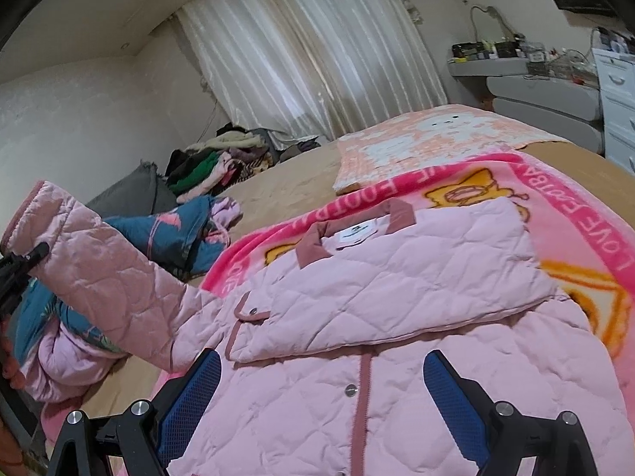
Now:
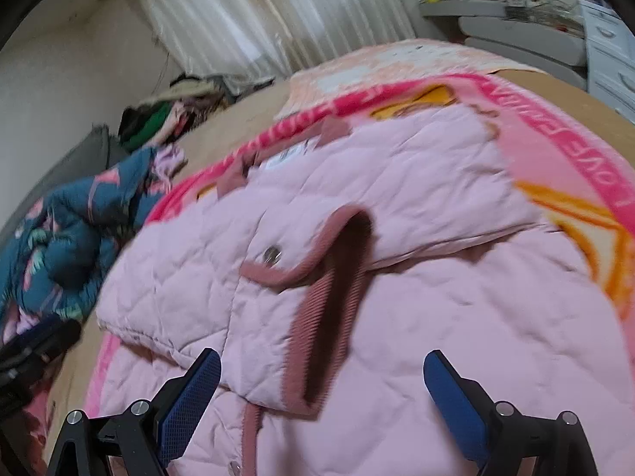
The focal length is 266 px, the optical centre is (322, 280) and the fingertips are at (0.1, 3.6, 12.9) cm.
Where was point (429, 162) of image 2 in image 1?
[483, 253]
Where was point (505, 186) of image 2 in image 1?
[534, 270]
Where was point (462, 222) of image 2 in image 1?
[506, 298]
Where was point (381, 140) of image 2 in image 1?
[446, 232]
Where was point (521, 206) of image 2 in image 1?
[544, 283]
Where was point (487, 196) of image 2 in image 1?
[523, 279]
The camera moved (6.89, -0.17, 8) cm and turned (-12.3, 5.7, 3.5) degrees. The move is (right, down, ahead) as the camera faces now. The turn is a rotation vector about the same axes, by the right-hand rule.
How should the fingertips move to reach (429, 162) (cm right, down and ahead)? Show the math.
Same point in image 1: (483, 253)
Lens distortion: too large to triangulate
Depth ~ 20.2 cm
Right of the camera ~ 9.3 cm
Down from the camera ~ -10.3 cm
From the fingertips = (right, down, depth) - fingertips = (9.3, -10.3, 20.2) - (0.1, 3.6, 12.9) = (9.2, -13.9, 7.3) cm
Between the fingers? no
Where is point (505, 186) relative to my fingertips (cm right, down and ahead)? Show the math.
Same point in image 1: (534, 270)
Lens distortion: too large to triangulate
Depth ~ 16.7 cm
Right of the camera ~ 14.7 cm
Down from the camera ~ -7.6 cm
From the fingertips = (right, down, depth) - fingertips = (14.7, -7.6, 16.7) - (0.1, 3.6, 12.9) = (14.6, -11.2, 3.8) cm
Between the fingers? no
